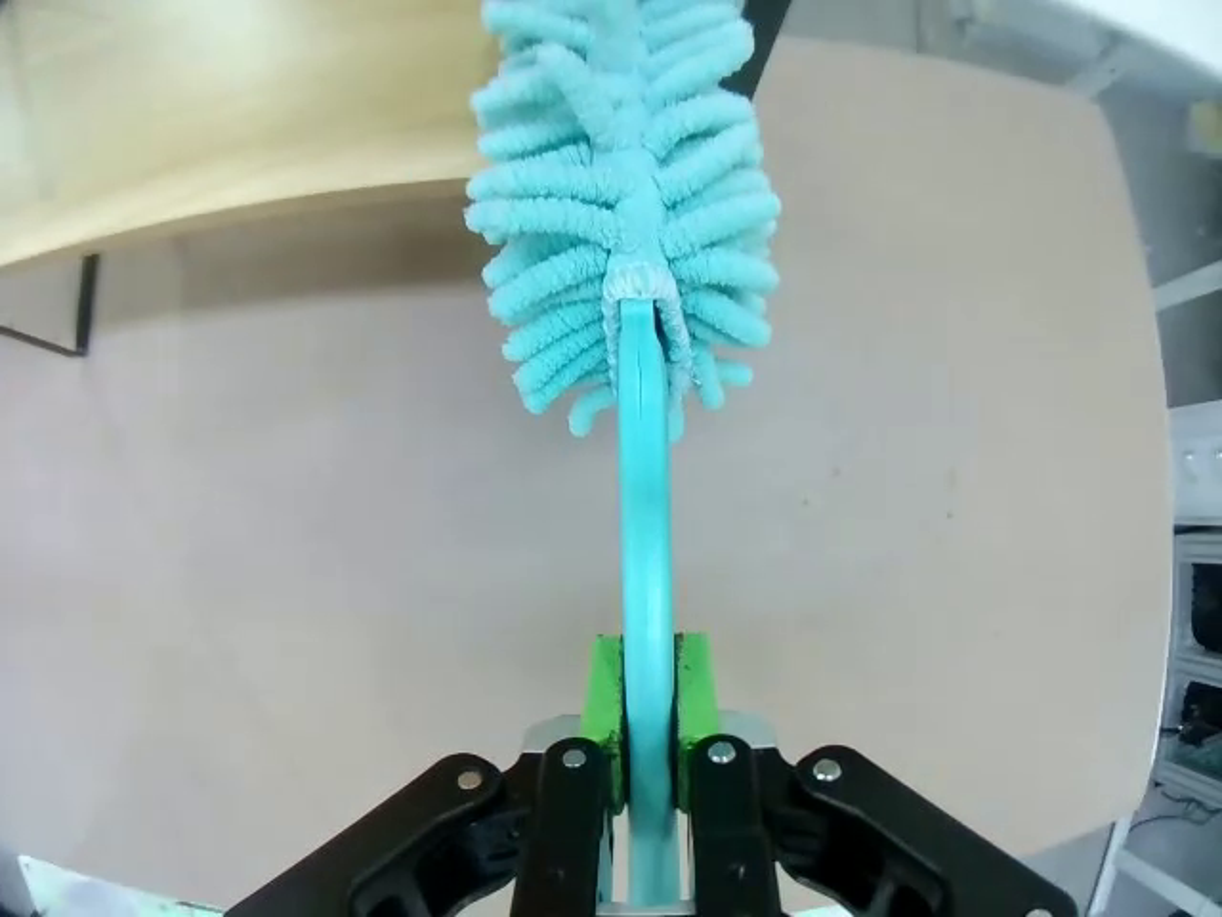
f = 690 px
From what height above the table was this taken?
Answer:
Approx. 38.9 centimetres.
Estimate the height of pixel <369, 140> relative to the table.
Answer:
Approx. 16.2 centimetres.
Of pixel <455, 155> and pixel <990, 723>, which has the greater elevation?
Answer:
Pixel <455, 155>.
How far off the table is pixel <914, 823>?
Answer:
Approx. 30.3 centimetres.
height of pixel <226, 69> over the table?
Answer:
Approx. 16.1 centimetres.
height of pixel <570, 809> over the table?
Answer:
Approx. 29.6 centimetres.
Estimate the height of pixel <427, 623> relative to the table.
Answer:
Approx. 0.0 centimetres.
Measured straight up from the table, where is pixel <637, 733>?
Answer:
Approx. 26.8 centimetres.
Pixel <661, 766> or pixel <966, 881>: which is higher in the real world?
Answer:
Pixel <966, 881>.
